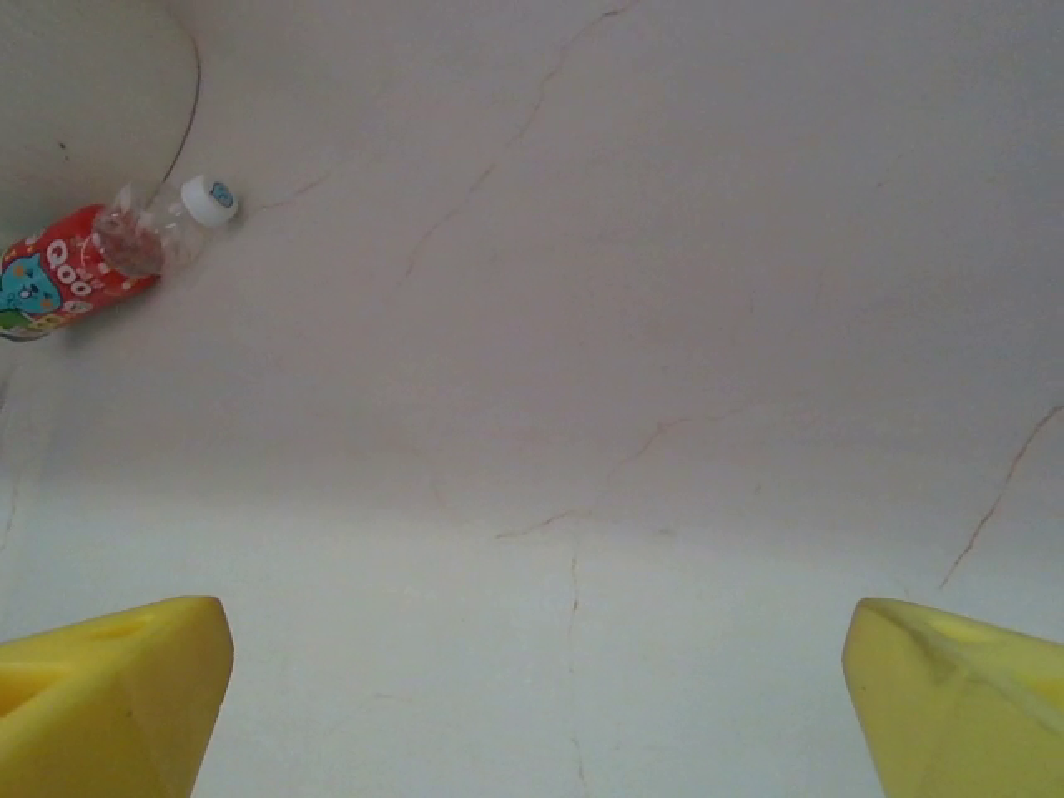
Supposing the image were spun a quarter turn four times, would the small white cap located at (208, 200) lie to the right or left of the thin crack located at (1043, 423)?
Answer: Left
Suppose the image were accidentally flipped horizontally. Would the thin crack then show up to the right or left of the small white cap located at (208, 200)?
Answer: Left
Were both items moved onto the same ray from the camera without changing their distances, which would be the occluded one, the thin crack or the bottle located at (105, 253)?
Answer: The bottle
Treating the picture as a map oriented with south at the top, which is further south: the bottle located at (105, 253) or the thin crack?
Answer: The bottle
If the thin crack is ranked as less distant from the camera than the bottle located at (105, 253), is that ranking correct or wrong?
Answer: Correct
